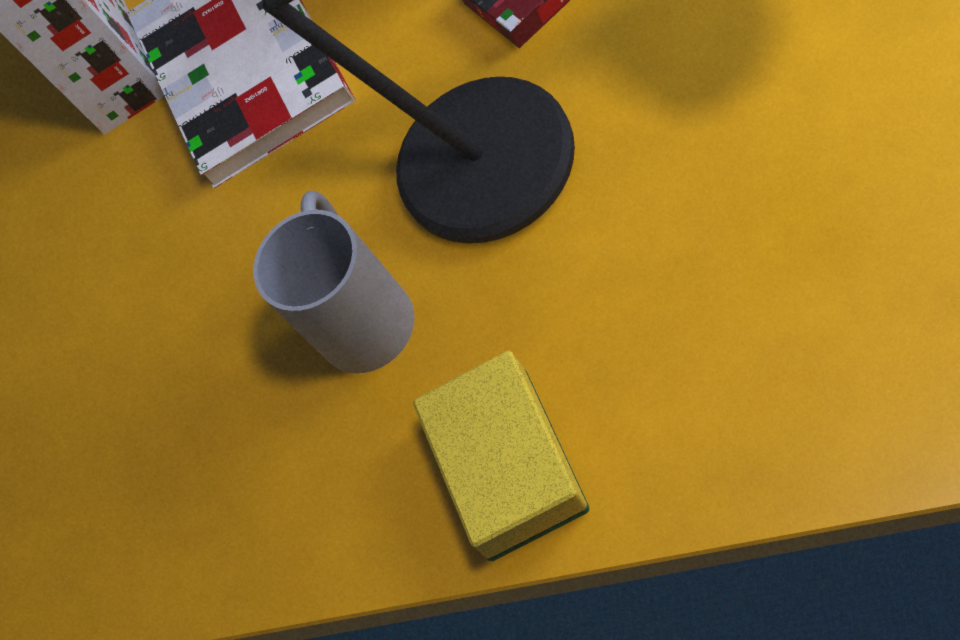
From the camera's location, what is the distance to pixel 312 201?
1.064 metres

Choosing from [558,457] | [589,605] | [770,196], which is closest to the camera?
[558,457]

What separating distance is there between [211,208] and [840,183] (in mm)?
461

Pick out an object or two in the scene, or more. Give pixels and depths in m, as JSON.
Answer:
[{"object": "mug", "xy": [313, 269], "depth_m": 1.093}]

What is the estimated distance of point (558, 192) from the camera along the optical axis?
1099mm

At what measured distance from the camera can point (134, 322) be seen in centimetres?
118.0

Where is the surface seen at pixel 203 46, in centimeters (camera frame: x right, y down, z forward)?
(-21.3, -21.1, 124.2)

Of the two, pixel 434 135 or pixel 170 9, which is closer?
pixel 434 135

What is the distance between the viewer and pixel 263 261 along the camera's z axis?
1.044 metres

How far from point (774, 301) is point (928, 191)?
119 mm

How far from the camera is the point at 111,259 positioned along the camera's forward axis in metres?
1.212

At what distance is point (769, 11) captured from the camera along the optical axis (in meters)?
1.115

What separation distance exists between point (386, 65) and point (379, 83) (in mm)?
180

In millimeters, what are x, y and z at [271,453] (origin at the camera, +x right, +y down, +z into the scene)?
(-142, 91, 1096)

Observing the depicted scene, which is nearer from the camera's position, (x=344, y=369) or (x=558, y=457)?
(x=558, y=457)

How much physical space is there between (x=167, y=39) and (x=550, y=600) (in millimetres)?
950

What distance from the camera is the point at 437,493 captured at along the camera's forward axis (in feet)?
3.421

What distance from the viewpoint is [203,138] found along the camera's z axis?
1204 mm
